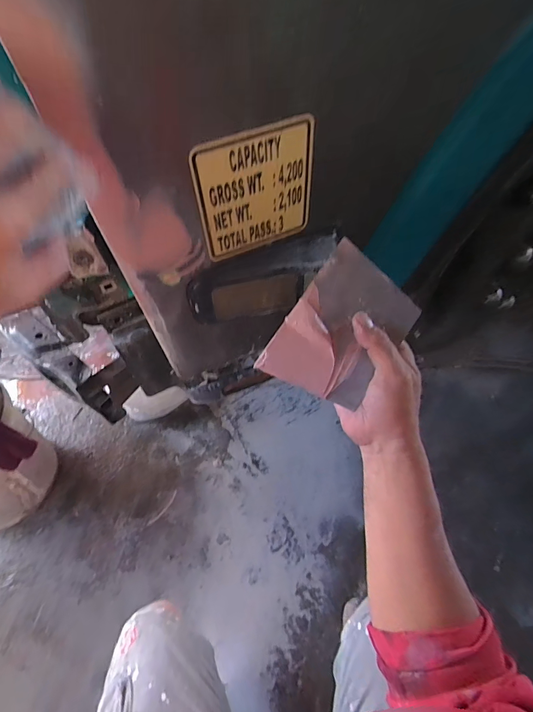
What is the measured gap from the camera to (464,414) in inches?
49.96

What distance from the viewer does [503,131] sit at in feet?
1.754

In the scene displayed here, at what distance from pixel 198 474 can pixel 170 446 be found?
12.0 cm

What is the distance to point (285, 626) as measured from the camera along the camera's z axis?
797mm

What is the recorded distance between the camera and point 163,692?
0.527 m

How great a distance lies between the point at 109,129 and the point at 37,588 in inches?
39.45

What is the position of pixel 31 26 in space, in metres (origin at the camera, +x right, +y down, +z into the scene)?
(-0.142, -0.200, 0.216)

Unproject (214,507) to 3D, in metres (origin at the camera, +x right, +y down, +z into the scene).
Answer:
(-0.132, 0.386, 0.933)

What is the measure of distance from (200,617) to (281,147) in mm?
904

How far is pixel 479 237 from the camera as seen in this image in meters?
0.899

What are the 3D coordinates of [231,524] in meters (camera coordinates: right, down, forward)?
(-0.086, 0.417, 0.909)

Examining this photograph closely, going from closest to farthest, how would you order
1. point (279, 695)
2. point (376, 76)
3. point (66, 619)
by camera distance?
point (376, 76)
point (279, 695)
point (66, 619)

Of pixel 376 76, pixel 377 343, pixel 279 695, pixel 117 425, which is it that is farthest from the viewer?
pixel 117 425

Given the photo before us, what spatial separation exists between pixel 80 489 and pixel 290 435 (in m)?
0.584

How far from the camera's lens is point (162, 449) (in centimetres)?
102.6

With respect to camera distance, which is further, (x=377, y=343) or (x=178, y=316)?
(x=178, y=316)

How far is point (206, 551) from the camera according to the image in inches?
34.37

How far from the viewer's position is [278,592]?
829mm

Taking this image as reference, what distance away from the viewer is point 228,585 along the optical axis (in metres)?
0.835

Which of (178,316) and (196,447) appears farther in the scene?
(196,447)

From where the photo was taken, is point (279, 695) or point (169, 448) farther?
point (169, 448)

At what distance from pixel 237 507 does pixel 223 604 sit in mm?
204

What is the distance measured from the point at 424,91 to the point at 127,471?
3.334ft
